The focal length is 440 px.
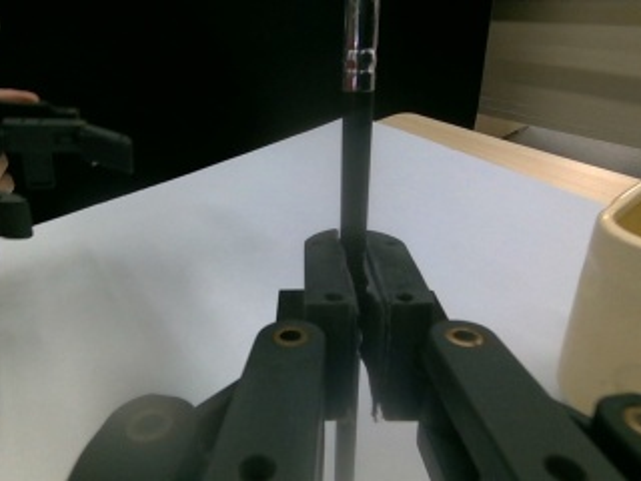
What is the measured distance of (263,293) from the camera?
1.084 feet

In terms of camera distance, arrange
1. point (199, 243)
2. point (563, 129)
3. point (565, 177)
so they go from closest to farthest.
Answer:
point (199, 243) < point (565, 177) < point (563, 129)

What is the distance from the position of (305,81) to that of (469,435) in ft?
3.323

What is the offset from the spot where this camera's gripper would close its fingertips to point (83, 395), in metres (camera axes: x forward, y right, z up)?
(0.158, -0.157, -0.092)

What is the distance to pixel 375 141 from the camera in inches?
21.38

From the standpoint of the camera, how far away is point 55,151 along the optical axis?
0.288 meters

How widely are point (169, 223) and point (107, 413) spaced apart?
22.3cm

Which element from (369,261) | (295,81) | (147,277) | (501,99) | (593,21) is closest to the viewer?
(369,261)

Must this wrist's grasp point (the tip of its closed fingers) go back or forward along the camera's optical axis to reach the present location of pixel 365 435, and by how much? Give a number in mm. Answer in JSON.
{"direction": "forward", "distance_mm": 113}

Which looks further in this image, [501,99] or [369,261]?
[501,99]

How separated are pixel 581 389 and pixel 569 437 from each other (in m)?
0.189

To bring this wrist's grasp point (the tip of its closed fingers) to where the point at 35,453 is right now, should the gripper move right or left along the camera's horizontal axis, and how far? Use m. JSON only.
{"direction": "left", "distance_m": 0.167}

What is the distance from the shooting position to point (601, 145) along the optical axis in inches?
54.97

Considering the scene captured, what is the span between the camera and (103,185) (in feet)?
2.816

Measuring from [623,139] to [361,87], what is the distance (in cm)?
156.9

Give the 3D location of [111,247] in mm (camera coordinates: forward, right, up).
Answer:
(417, -203, -7)

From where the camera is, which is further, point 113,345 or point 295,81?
point 295,81

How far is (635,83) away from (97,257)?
146.3 cm

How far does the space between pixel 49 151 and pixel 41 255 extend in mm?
184

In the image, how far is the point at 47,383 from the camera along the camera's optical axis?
0.283 metres

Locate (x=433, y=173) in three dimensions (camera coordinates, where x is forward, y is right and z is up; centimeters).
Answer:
(45.3, 11.7, 7.0)

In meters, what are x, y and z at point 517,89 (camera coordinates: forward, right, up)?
(1.542, 0.696, 0.535)

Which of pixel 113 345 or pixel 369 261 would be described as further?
pixel 113 345

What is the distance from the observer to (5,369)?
0.298 metres

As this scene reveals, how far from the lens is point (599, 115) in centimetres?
135.9

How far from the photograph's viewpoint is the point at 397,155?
501 mm

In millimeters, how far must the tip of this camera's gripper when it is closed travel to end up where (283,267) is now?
245
